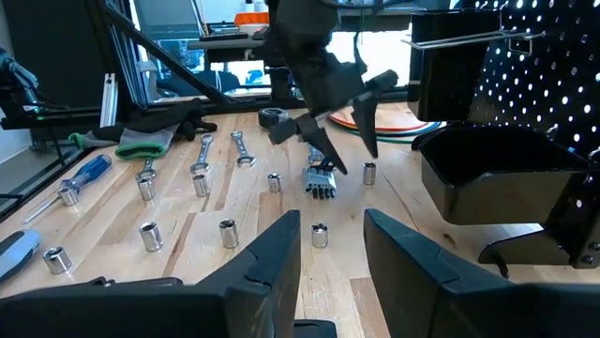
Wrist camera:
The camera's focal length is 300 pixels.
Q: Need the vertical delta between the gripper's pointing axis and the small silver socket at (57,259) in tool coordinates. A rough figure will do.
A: 13cm down
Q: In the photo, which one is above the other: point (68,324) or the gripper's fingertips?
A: the gripper's fingertips
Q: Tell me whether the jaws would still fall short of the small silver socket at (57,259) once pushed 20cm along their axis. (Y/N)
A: N
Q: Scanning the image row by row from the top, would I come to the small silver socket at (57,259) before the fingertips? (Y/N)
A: N
